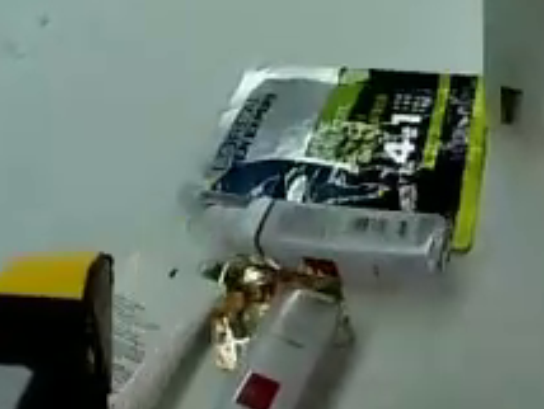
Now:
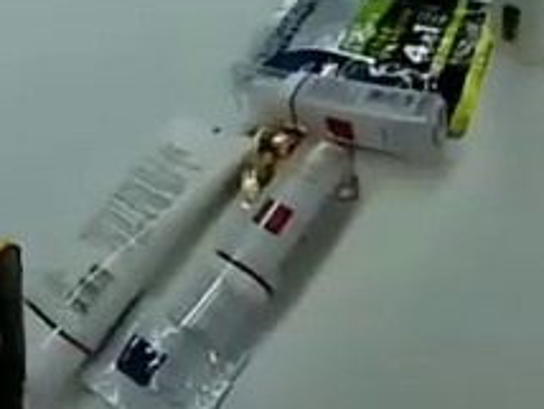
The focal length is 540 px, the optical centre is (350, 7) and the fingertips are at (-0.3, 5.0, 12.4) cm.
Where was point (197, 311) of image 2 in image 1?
out of view
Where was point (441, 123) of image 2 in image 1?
[442, 246]
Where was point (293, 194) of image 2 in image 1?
[275, 360]
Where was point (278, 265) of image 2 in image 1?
out of view
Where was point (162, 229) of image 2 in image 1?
[127, 404]
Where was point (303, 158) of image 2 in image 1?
[279, 312]
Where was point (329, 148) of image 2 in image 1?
[309, 296]
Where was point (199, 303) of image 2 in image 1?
out of view
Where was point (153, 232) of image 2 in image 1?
[117, 408]
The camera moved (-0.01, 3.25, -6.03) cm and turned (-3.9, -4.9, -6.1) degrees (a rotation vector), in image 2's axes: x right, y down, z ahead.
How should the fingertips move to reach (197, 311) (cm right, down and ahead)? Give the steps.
Same point in image 1: out of view, so can't triangulate
Depth by eye: about 20.7 cm
Right of the camera: about -6.9 cm
Down from the camera: about 13.6 cm
From the fingertips = (right, down, depth) - fingertips = (-6.9, 13.6, 20.7) - (-0.3, 5.0, 12.4) = (-6.6, 8.6, 8.3) cm
If I closed now, would that point be between the fingertips? no
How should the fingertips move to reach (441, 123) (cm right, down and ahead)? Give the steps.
Same point in image 1: (442, 246)
Lens distortion: too large to triangulate
Depth by eye: about 27.8 cm
Right of the camera: about 4.8 cm
Down from the camera: about 6.1 cm
From the fingertips = (right, down, depth) - fingertips = (4.8, 6.1, 27.8) - (-0.3, 5.0, 12.4) = (5.1, 1.1, 15.4) cm
If I closed now, would that point be between the fingertips? no
